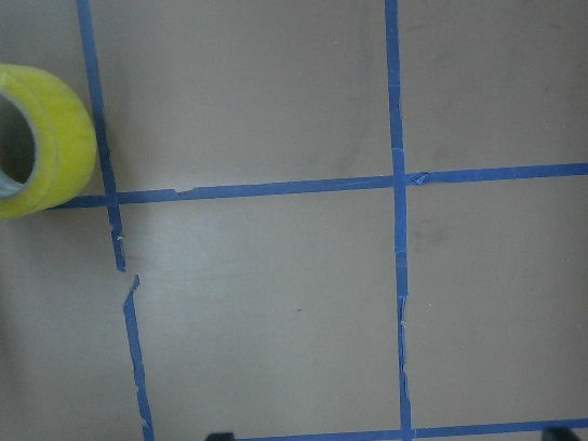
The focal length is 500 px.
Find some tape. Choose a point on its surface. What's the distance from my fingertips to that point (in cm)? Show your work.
Where the fingertips would meet: pixel (385, 440), depth ≈ 16.0 cm
Tape: pixel (47, 130), depth ≈ 34.1 cm
Forward = object depth − fingertip depth = 34.1 − 16.0 = 18.1 cm
Right of the fingertips ≈ -21.7 cm
Down from the fingertips ≈ -14.6 cm
Distance = √(forward² + right² + down²) = √(18.1² + (-21.7)² + (-14.6)²) = 31.8 cm
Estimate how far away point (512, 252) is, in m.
0.439
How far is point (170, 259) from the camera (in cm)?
43.8
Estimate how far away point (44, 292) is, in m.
0.444
